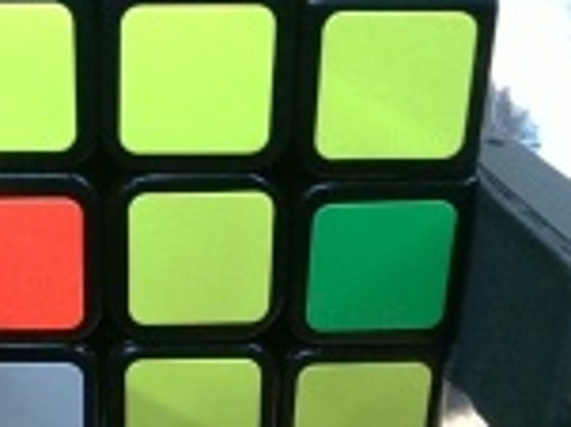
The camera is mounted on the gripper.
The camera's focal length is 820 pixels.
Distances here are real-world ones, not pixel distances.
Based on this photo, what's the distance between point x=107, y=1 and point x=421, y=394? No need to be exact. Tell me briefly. 2in
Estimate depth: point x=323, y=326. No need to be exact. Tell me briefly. The depth is 4in.
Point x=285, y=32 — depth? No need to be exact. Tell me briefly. 3in or so.
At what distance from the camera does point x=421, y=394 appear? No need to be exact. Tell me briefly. 4in.
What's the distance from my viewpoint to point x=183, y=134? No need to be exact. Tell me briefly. 3in, roughly.
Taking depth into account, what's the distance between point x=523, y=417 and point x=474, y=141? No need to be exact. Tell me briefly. Close to 1in.
